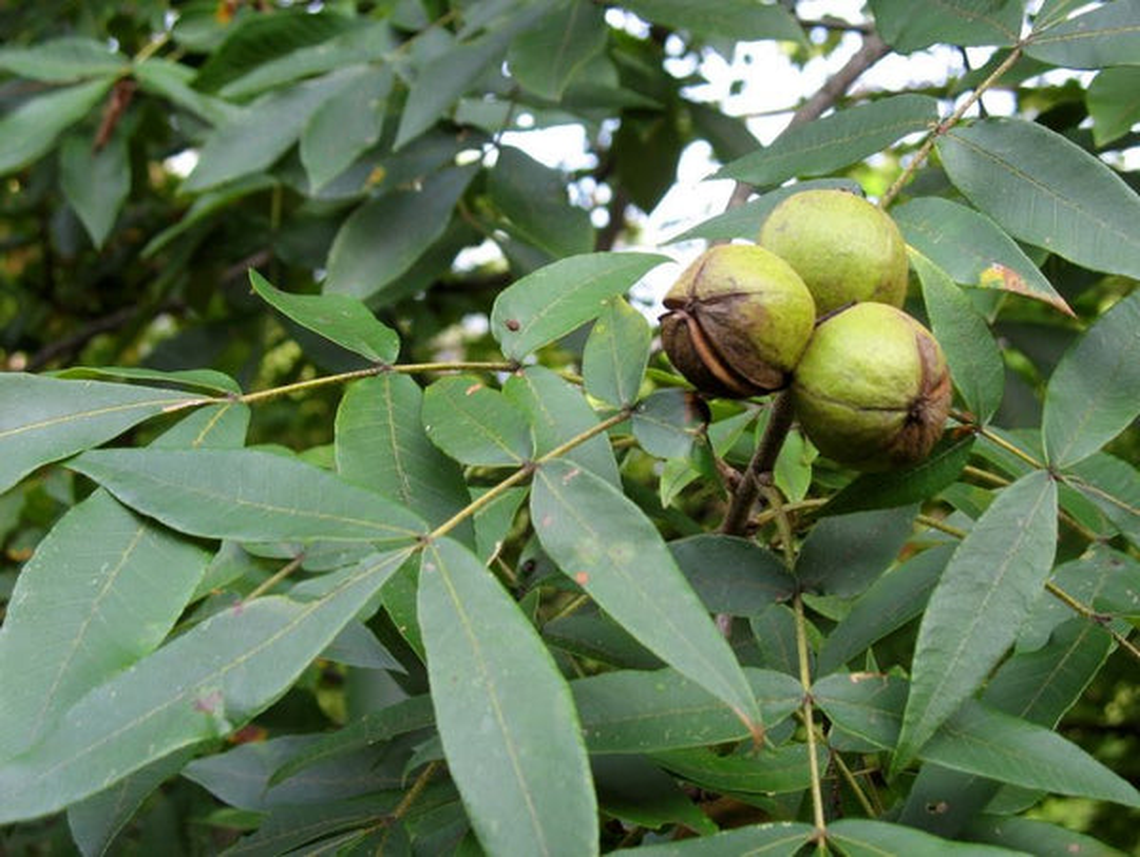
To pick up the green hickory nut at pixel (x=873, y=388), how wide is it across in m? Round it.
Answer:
0.04 meters
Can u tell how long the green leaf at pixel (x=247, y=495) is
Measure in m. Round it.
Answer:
0.09 meters
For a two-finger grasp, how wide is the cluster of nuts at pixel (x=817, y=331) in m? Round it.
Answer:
0.07 meters
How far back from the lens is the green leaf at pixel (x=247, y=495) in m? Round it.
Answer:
0.47 meters
